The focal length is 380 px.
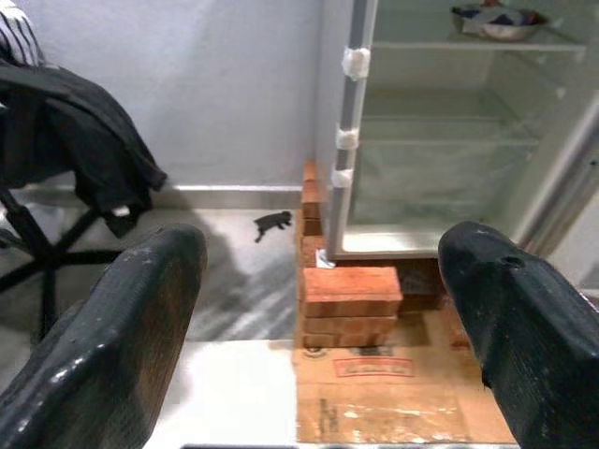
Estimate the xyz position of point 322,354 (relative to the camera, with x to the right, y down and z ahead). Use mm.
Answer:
(48, 303, 895)

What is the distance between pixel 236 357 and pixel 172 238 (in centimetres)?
86.9

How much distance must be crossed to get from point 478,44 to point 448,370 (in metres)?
0.68

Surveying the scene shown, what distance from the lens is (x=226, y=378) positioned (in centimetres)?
85.1

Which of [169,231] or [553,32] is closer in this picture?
[169,231]

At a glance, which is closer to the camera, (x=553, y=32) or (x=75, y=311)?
(x=75, y=311)

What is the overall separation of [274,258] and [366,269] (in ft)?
1.14

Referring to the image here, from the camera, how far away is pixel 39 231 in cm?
92.0

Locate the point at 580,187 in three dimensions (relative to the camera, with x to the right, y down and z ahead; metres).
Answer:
(0.490, -0.068, 0.665)

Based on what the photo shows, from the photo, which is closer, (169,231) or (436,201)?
(169,231)

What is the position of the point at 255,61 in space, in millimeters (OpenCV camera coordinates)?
(-117, -413, 950)

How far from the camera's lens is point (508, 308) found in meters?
0.07

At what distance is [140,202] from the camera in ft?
2.36

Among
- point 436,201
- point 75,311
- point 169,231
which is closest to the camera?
point 75,311

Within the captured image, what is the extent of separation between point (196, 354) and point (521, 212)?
0.79 metres

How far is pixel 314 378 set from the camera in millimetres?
854

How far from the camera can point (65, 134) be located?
61.0cm

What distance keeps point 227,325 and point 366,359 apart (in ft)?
1.13

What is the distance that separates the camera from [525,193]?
2.595 feet

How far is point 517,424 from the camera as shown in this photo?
72mm

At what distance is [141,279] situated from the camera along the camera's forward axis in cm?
6.7

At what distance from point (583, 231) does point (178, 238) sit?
0.80 metres

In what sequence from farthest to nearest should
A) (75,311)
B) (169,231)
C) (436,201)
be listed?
(436,201) → (169,231) → (75,311)
